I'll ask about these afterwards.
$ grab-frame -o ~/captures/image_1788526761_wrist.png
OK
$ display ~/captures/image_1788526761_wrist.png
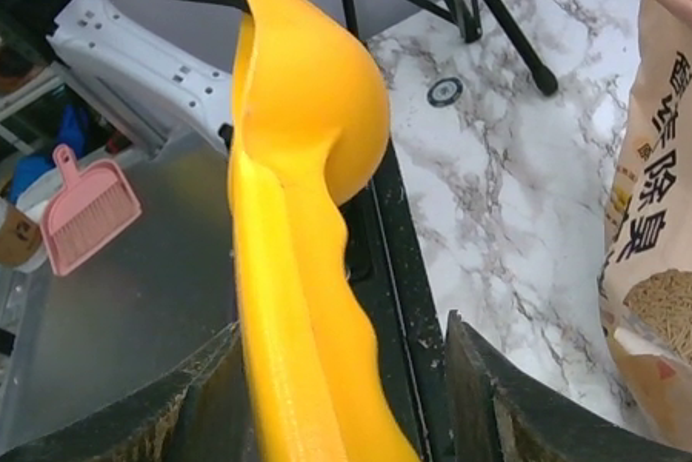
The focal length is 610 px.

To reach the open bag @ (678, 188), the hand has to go right.
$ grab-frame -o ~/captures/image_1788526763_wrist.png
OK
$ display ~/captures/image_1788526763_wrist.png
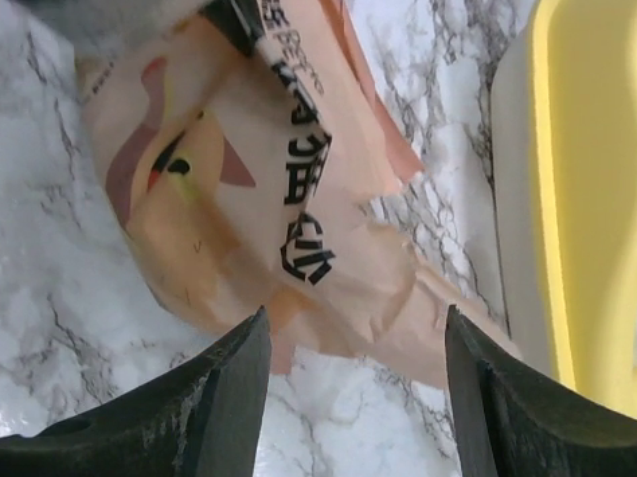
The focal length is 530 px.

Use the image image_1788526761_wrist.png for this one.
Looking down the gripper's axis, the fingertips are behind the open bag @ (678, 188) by 9 cm.
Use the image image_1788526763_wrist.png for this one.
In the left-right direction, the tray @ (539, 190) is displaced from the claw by 11 cm to the right.
